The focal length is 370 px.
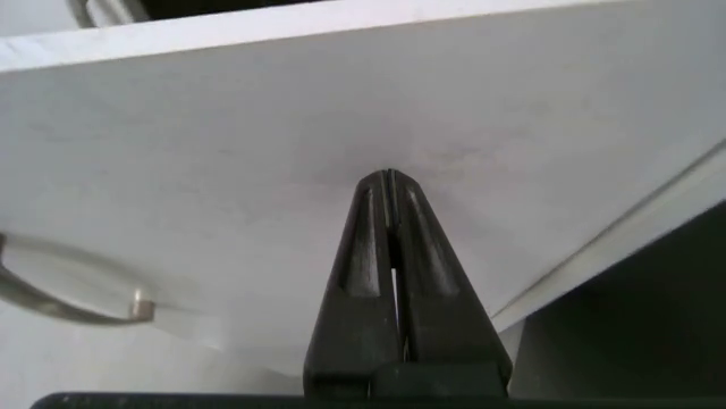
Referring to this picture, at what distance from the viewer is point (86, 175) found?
12.6cm

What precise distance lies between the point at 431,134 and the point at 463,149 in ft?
0.046

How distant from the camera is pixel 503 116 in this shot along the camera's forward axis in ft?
0.371

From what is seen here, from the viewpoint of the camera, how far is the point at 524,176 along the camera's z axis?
13.9cm

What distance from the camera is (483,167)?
0.438 feet

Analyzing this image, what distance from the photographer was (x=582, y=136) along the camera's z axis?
12.2 cm

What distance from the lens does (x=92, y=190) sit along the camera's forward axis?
13.3cm

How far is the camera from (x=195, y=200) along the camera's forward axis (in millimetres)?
141

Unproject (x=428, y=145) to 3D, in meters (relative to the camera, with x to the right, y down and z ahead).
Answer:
(0.022, -0.019, 0.122)

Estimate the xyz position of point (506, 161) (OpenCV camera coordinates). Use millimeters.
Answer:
(52, -15, 131)

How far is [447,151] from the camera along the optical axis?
0.125 meters
